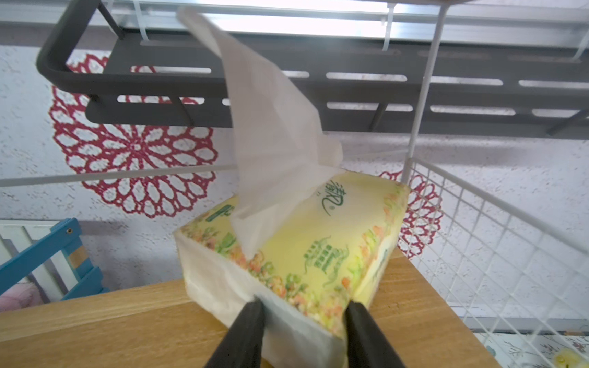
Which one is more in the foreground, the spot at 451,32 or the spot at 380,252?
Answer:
The spot at 380,252
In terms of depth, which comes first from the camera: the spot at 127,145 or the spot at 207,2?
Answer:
The spot at 207,2
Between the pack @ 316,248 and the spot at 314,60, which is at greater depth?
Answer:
The spot at 314,60
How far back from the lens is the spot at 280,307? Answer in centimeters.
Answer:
About 8.2 centimetres
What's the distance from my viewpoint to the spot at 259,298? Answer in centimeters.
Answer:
About 9.0 centimetres
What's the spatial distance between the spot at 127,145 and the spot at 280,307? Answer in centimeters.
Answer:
About 33.7 centimetres
